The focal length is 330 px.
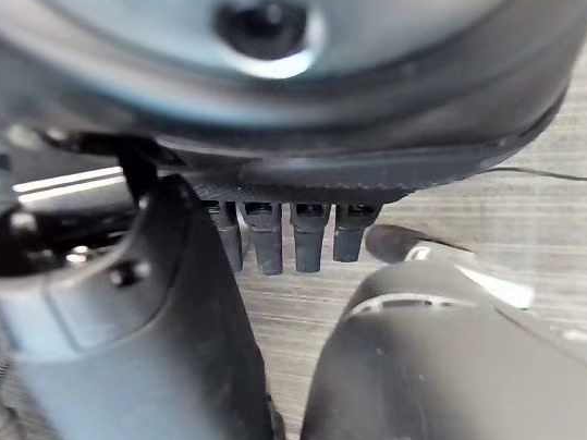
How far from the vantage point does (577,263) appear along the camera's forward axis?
537 millimetres

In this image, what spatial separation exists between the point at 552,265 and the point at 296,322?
0.503m

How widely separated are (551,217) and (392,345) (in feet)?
2.061

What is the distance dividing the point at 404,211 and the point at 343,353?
1.953 feet

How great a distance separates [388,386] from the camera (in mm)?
71

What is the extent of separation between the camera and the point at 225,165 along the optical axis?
7.0cm

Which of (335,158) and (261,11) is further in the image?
(335,158)

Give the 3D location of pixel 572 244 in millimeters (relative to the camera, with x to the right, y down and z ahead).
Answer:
(471, 42, 540)

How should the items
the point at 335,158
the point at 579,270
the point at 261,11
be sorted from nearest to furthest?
the point at 261,11
the point at 335,158
the point at 579,270

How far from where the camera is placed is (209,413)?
60 millimetres

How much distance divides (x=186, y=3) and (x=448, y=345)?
0.083m

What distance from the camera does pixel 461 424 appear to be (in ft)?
0.152

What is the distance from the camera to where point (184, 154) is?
64mm

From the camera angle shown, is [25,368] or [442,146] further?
[442,146]

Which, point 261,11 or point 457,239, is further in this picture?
point 457,239

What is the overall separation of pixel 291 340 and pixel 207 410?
2.385ft

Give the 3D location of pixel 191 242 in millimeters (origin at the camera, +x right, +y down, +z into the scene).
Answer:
(-19, 4, 62)

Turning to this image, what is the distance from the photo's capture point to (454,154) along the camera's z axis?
0.070 meters

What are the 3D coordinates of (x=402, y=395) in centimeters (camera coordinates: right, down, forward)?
(2.3, 3.7, 6.7)

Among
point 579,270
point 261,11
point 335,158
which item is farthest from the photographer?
point 579,270

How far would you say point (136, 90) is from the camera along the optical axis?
51mm

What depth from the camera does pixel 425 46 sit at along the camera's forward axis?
2.00 inches

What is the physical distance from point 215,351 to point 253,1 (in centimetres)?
5.7
